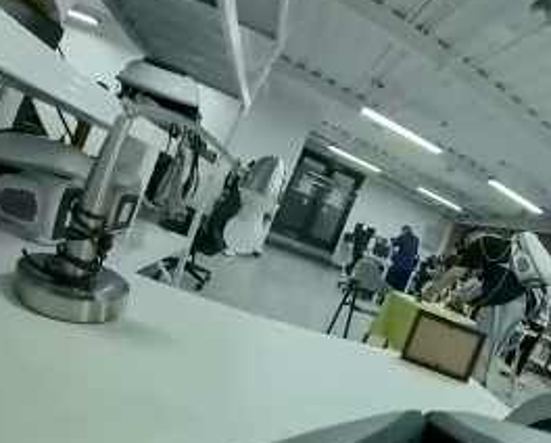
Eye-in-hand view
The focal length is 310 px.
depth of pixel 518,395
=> ~216.2 cm.
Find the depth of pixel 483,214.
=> ~393.2 cm.
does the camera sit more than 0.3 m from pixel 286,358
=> Yep.
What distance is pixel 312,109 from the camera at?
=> ~481.6 cm.
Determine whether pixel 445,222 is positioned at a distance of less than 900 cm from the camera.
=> Yep.
